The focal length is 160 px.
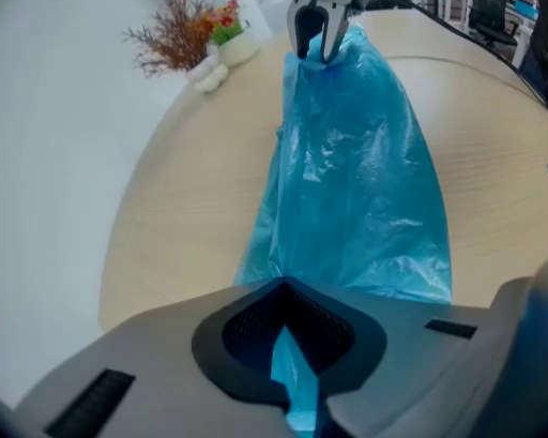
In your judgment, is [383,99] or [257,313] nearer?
[257,313]

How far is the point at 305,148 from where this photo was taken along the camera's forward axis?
149 millimetres

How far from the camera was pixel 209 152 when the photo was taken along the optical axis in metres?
0.246

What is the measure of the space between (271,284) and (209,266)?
0.342 ft

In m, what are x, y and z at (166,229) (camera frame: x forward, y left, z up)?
(0.241, 0.174, -0.021)

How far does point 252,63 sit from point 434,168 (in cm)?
46.9

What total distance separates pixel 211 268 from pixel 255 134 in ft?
0.590

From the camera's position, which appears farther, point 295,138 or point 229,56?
point 229,56

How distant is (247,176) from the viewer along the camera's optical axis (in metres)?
0.187

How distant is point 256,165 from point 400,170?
0.154 metres

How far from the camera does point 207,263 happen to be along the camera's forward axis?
17.9 cm

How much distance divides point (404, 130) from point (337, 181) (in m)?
0.093

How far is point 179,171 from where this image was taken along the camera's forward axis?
0.275 metres

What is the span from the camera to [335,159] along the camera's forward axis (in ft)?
0.461

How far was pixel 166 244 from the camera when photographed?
0.229 m

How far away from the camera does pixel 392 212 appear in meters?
0.117

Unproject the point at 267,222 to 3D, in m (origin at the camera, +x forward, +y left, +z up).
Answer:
(0.156, 0.007, -0.003)

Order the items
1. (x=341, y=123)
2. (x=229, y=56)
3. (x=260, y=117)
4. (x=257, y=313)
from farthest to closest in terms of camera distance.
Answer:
(x=229, y=56) > (x=260, y=117) > (x=341, y=123) > (x=257, y=313)

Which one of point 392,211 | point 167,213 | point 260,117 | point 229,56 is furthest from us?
point 229,56

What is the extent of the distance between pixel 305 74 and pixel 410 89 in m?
0.157

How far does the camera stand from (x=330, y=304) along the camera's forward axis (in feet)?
0.230

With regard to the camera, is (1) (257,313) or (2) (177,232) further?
(2) (177,232)

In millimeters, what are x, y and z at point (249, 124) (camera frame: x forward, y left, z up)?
(218, 38, 141)
